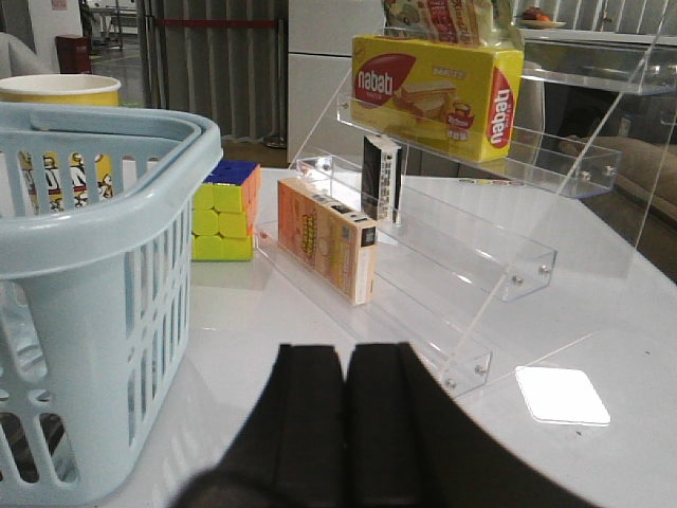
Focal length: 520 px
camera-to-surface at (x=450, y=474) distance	7 cm
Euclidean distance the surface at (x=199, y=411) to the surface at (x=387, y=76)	36 cm
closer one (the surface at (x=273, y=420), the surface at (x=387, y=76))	the surface at (x=273, y=420)
